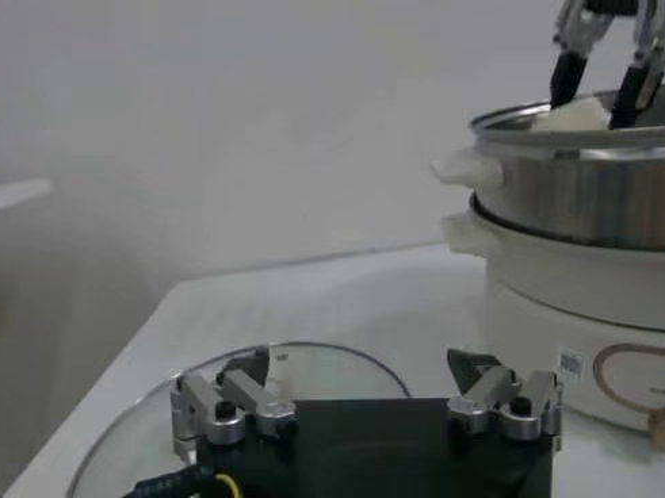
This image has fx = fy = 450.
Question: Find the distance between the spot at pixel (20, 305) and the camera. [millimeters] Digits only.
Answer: 776

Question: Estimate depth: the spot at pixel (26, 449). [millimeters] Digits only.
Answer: 882

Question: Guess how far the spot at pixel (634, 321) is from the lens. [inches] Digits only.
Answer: 11.3

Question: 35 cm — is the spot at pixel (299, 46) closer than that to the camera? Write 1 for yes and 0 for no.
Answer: 0

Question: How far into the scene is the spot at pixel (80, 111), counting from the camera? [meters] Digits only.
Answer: 0.668

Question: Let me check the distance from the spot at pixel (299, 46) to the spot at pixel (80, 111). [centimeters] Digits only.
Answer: 34.3

